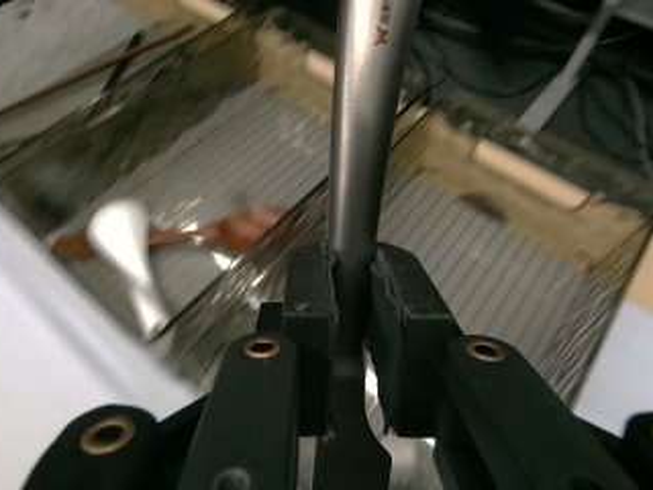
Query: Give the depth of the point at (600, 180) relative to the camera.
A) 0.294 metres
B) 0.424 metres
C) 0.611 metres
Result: A
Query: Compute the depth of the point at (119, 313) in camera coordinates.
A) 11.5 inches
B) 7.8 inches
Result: A
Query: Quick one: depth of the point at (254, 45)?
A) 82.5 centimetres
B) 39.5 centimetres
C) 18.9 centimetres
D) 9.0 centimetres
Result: B
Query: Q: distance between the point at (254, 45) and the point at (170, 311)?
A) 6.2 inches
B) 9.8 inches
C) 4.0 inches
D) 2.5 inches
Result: B
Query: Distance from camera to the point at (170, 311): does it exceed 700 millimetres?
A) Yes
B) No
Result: B
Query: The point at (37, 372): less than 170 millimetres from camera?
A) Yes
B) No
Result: B
